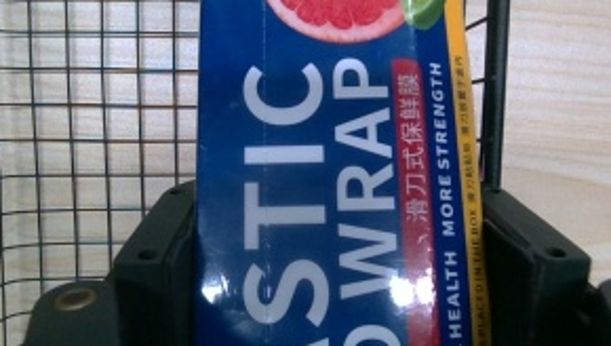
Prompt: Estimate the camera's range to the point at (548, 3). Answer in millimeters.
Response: 181 millimeters

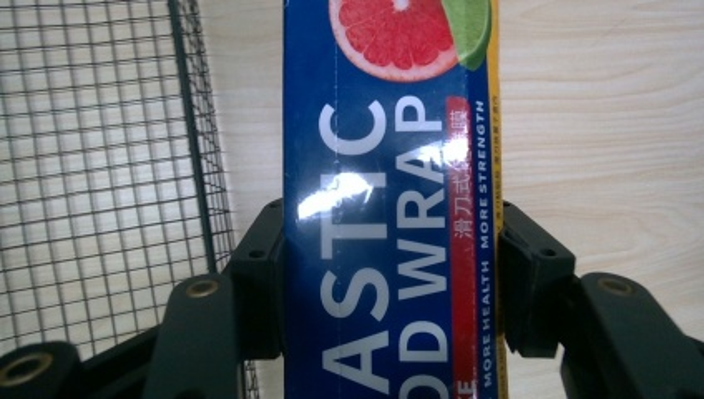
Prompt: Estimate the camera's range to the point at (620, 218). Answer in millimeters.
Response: 279 millimeters

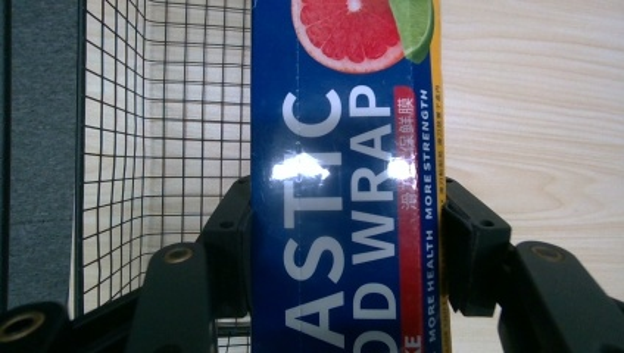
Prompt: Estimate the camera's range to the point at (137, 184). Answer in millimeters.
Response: 218 millimeters

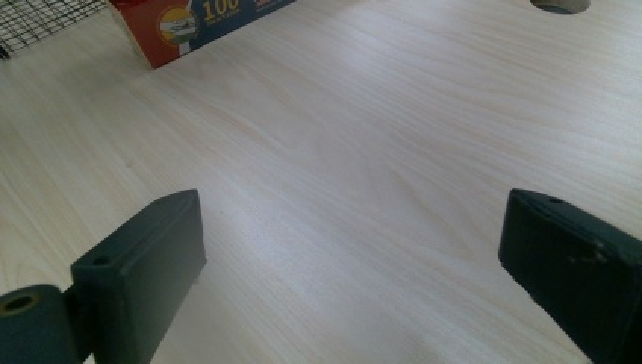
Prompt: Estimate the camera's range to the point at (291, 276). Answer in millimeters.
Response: 172 millimeters

